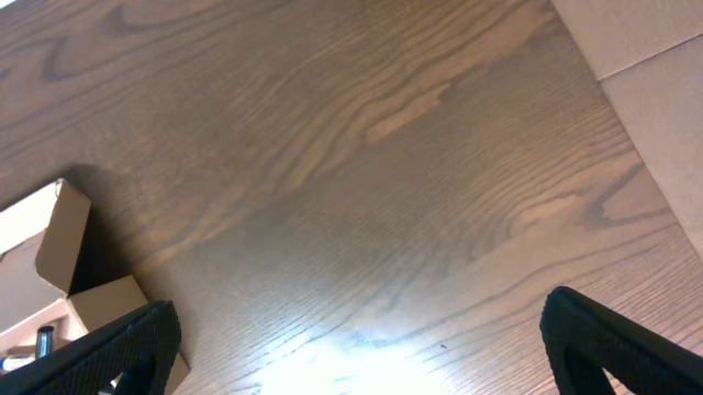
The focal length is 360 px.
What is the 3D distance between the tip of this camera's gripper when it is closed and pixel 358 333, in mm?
347

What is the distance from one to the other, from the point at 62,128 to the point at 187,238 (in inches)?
7.61

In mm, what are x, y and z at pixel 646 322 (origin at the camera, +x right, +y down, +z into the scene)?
(359, 152, 425)

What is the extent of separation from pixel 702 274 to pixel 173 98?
664 millimetres

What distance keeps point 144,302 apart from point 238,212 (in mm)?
153

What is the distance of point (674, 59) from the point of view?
16.65 inches

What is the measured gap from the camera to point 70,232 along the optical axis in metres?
0.38

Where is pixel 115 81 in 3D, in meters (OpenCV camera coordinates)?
(-0.270, -0.133, 0.410)

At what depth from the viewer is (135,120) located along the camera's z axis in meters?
0.41

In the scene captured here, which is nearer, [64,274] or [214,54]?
[64,274]

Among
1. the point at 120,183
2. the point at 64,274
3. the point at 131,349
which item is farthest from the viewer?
the point at 120,183

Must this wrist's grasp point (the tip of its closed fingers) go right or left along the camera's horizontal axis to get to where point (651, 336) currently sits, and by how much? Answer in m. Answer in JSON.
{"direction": "right", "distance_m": 0.058}

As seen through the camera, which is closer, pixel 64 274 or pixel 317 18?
pixel 64 274

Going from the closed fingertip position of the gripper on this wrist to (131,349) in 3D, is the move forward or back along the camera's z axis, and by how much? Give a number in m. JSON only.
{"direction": "back", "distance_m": 0.019}

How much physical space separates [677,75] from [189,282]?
629mm

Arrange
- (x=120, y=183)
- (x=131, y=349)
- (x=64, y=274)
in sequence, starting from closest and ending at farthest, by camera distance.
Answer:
(x=131, y=349) → (x=64, y=274) → (x=120, y=183)

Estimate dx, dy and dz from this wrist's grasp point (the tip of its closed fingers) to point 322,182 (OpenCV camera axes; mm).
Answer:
(-30, -50, 320)

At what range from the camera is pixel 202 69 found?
0.41 metres

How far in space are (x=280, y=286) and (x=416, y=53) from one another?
1.038 feet

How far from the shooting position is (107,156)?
41.1 cm

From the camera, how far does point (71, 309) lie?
12.87 inches

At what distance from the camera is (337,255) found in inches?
16.38

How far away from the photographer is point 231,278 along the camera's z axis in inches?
16.30

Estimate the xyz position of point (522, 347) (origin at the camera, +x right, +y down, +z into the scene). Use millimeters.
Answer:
(207, 181, 422)

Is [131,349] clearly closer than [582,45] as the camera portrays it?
Yes

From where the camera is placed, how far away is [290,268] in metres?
0.41

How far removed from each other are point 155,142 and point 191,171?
54 millimetres
